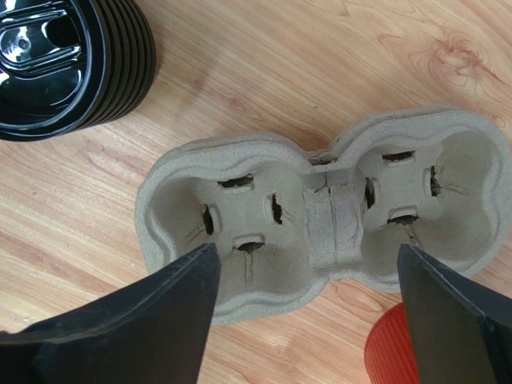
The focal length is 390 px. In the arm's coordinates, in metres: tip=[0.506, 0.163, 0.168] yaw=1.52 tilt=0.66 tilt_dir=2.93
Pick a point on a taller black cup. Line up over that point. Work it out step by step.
Taller black cup: at (41, 53)
Where the gripper would land: (293, 202)
Offset right in the image ≈ -0.122 m
Offset up in the image ≈ 0.083 m
Image right, in the arm's axes = (cos(yaw), sin(yaw)) = (cos(1.52), sin(1.52)) = (0.051, 0.999)
Image up, in the arm's axes = (-sin(yaw), cos(yaw)) = (-0.999, 0.051)
Move = offset right × image right + offset up × image up = -0.122 × (0.051, 0.999) + 0.083 × (-0.999, 0.051) = (-0.089, -0.118) m
Goal = tip + move = (0.506, 0.163) + (-0.089, -0.118) = (0.417, 0.045) m
Length of the move = √((-0.089)² + (-0.118)²) = 0.148 m
Lined up to begin with (within 0.02 m)? 0.148 ≥ 0.02, so no
